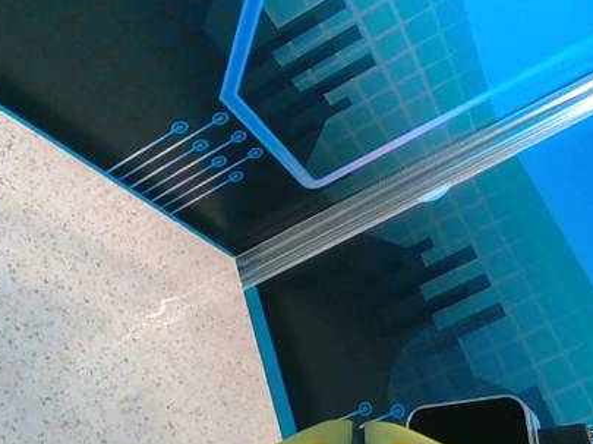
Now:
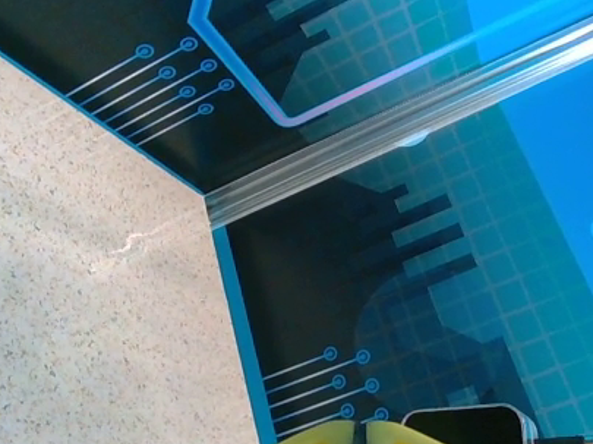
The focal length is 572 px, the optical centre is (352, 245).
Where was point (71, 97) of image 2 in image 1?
[111, 173]
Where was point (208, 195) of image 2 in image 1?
[239, 257]
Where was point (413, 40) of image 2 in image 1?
[431, 101]
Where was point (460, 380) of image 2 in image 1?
hidden
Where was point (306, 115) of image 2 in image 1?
[331, 176]
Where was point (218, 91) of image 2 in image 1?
[248, 159]
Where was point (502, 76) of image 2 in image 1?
[518, 130]
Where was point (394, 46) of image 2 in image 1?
[413, 107]
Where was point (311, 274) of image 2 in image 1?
[342, 330]
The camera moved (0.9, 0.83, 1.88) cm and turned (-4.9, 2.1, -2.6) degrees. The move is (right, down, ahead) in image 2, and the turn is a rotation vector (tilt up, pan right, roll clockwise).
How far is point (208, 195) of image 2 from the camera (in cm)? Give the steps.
Match in image 1: (239, 257)
Lens distortion: small
Corrected for the turn = (239, 257) rotated by (4.9, -2.1, 2.6) degrees = (217, 202)
Disparity in x = 217 − 208 = 9 px, too small to triangulate
Depth by eye ≈ 80.4 cm
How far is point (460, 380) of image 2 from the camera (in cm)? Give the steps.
Match in image 1: hidden, so can't triangulate
Depth by eye ≈ 66.1 cm
